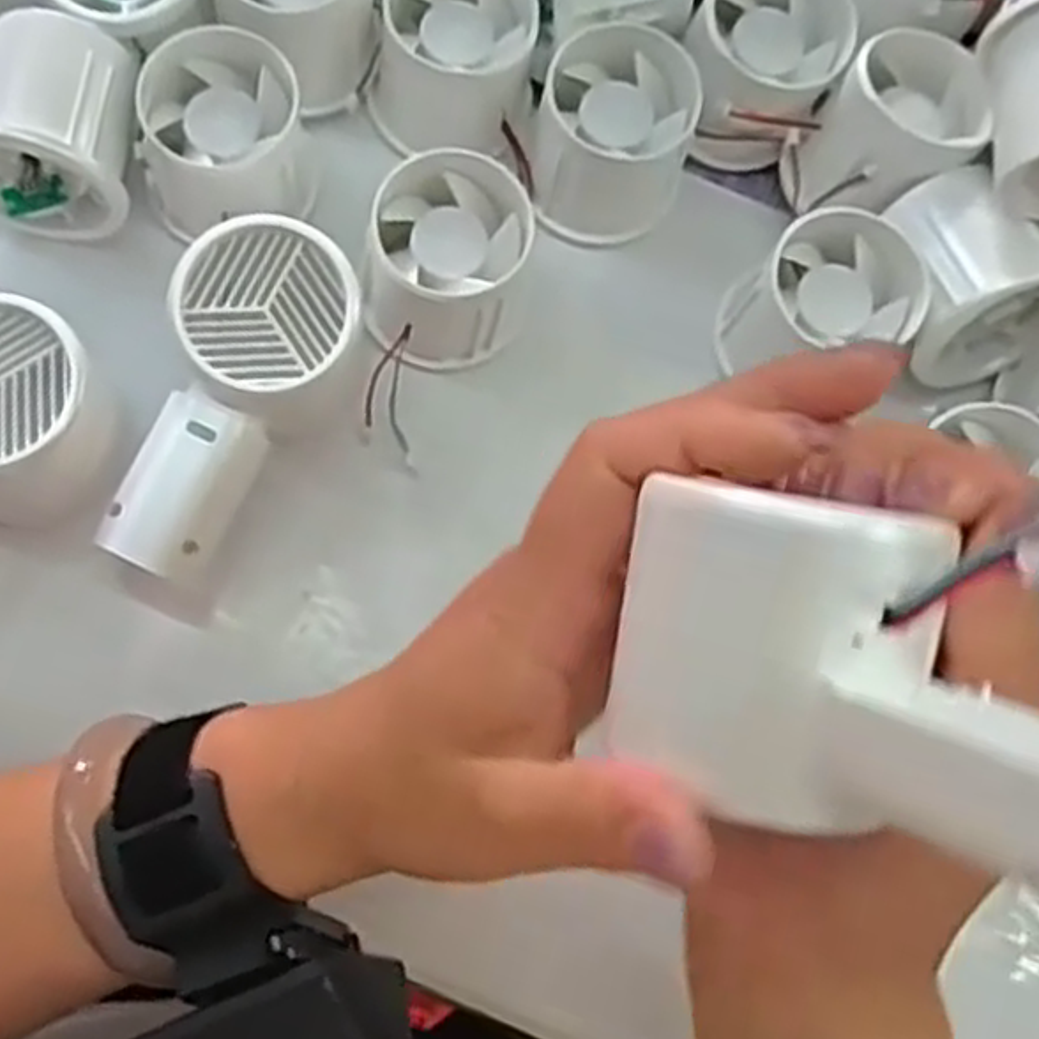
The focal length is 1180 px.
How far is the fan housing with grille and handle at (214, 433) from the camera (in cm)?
37.2
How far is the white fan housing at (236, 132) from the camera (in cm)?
39.2
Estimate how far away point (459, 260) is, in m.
0.368
